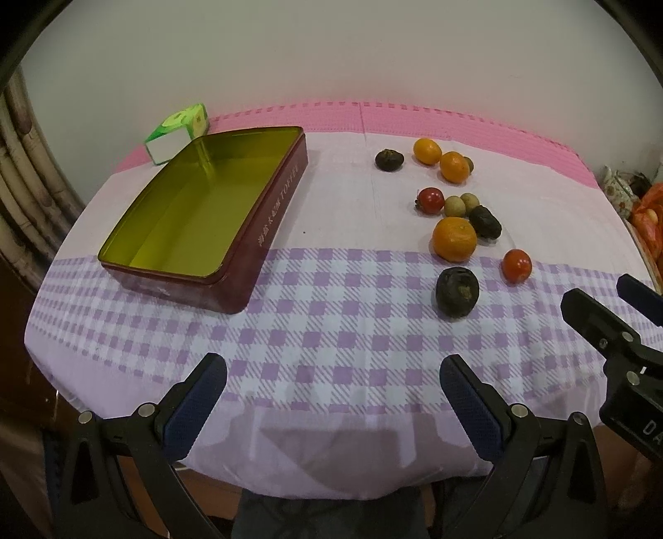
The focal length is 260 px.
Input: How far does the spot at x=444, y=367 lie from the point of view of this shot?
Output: Roughly 102 mm from the viewpoint.
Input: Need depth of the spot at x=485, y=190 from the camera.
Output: Maybe 273 mm.
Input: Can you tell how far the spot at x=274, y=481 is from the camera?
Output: Approximately 125 mm.
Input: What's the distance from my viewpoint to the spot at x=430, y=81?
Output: I'd estimate 372 mm.
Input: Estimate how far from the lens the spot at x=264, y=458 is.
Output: Somewhere near 134 mm.
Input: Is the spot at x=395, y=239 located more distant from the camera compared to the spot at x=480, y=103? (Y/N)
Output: N
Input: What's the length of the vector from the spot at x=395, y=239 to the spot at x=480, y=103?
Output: Just about 463 mm.
